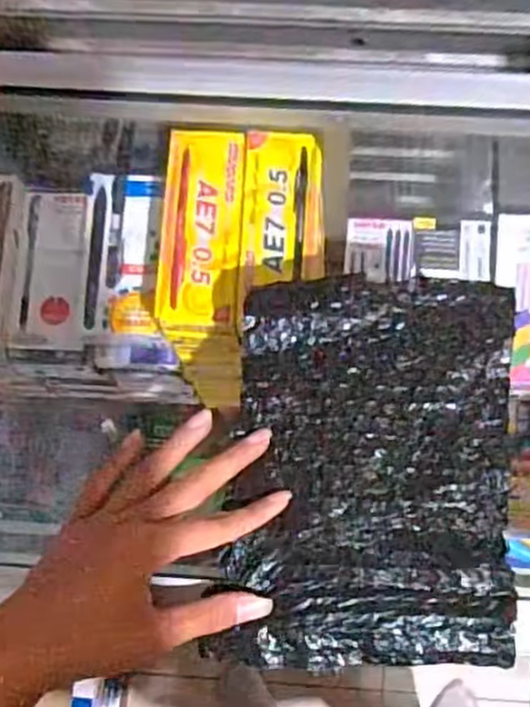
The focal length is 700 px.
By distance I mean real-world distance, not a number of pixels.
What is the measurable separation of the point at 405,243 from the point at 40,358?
1.084ft

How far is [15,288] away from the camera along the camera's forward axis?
24.87 inches

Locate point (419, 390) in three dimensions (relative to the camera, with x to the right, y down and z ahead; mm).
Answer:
(94, 25, 425)

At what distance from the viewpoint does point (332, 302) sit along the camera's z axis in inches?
17.67

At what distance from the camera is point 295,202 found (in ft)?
1.813

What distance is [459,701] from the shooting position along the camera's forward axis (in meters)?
1.239

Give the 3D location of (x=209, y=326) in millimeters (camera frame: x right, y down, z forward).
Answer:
(-39, -14, 535)

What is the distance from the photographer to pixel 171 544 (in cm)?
38.2

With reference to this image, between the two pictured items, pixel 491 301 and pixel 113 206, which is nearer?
pixel 491 301

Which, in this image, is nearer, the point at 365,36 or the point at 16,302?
the point at 16,302

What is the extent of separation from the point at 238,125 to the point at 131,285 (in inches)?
5.77

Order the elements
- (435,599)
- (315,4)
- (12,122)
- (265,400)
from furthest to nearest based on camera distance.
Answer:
(315,4) > (12,122) > (265,400) > (435,599)

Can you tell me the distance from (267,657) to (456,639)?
109mm

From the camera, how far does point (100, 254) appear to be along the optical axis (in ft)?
2.016

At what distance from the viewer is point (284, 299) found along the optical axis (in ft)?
1.486

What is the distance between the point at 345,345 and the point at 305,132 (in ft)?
0.658

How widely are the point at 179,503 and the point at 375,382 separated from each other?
0.138m

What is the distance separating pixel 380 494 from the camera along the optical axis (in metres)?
0.406

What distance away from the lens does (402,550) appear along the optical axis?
39.2cm

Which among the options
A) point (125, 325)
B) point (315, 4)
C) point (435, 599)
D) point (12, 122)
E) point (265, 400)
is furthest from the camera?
point (315, 4)

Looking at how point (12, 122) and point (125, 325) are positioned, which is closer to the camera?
point (125, 325)

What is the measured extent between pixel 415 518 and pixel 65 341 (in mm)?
355

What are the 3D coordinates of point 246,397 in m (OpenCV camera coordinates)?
(-0.010, 0.031, 0.438)
